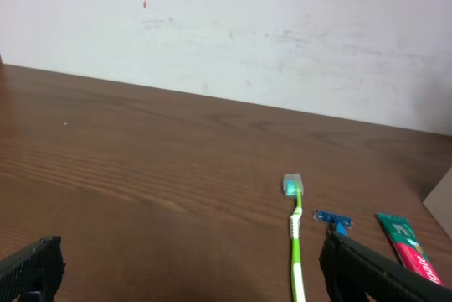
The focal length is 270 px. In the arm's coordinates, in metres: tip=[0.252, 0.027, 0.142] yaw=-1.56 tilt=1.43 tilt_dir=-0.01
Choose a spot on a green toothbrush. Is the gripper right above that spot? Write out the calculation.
Green toothbrush: pixel (297, 243)
Going straight down, the gripper lands: below the image
Gap right in the image ≈ 0.137 m
Gap up in the image ≈ 0.123 m
Image right, in the arm's axes = (cos(yaw), sin(yaw)) = (cos(-1.56), sin(-1.56)) = (0.011, -1.000)
Image up, in the arm's axes = (-sin(yaw), cos(yaw)) = (1.000, 0.011)
Move = gap right * image right + gap up * image up = 0.137 * (0.011, -1.000) + 0.123 * (1.000, 0.011) = (0.125, -0.136) m
New position = tip + move = (0.252, 0.027) + (0.125, -0.136) = (0.377, -0.109) m
Distance to move = sqrt(0.125^2 + (-0.136)^2) = 0.185 m
Lined up (within 0.02 m)? 0.185 >= 0.02, so no
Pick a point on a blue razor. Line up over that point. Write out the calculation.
Blue razor: pixel (333, 220)
Going straight down, the gripper lands: below the image
Gap right in the image ≈ 0.195 m
Gap up in the image ≈ 0.161 m
Image right, in the arm's axes = (cos(yaw), sin(yaw)) = (cos(-1.56), sin(-1.56)) = (0.011, -1.000)
Image up, in the arm's axes = (-sin(yaw), cos(yaw)) = (1.000, 0.011)
Move = gap right * image right + gap up * image up = 0.195 * (0.011, -1.000) + 0.161 * (1.000, 0.011) = (0.163, -0.193) m
New position = tip + move = (0.252, 0.027) + (0.163, -0.193) = (0.415, -0.166) m
Distance to move = sqrt(0.163^2 + (-0.193)^2) = 0.253 m
Lined up already (within 0.02 m)? 0.253 >= 0.02, so no
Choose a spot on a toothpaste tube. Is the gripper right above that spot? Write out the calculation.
Toothpaste tube: pixel (408, 247)
Going straight down, the gripper lands: below the image
Gap right in the image ≈ 0.253 m
Gap up in the image ≈ 0.119 m
Image right, in the arm's axes = (cos(yaw), sin(yaw)) = (cos(-1.56), sin(-1.56)) = (0.011, -1.000)
Image up, in the arm's axes = (-sin(yaw), cos(yaw)) = (1.000, 0.011)
Move = gap right * image right + gap up * image up = 0.253 * (0.011, -1.000) + 0.119 * (1.000, 0.011) = (0.122, -0.252) m
New position = tip + move = (0.252, 0.027) + (0.122, -0.252) = (0.374, -0.225) m
Distance to move = sqrt(0.122^2 + (-0.252)^2) = 0.280 m
Lined up (within 0.02 m)? 0.280 >= 0.02, so no
